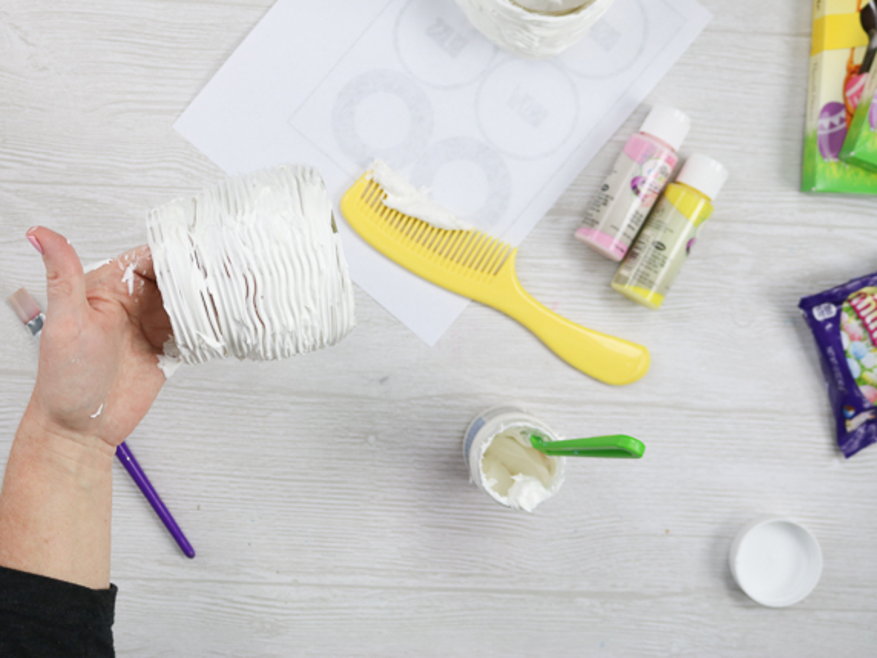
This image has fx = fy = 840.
(1) In the actual world, the pink paint bottle at (633, 183) is how far from the yellow paint bottle at (670, 232), in centimeters? Answer in JSON.
Solution: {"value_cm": 4.0}
(2) Need to know how long the pink paint bottle at (633, 183) is before moving on. Use centimeters. Answer in JSON.
Solution: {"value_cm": 10.6}
(3) The white textured jar at (252, 267) width, in centimeters? Answer in JSON.
Solution: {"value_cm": 9.4}
(4) Edge to edge, how wide is the plastic tub of white paste at (512, 459), in centimeters? Answer in JSON.
Solution: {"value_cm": 5.9}
(5) ok so the yellow paint bottle at (670, 232) and the white textured jar at (252, 267), which one is further away from the camera in this shot
Answer in JSON.
Solution: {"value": "yellow paint bottle"}
(6) From end to end, how long is the yellow comb, in centimeters? Answer in JSON.
Solution: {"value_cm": 23.2}
(7) I need the width of the pink paint bottle at (633, 183). Use centimeters. Answer in JSON.
Solution: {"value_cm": 3.5}
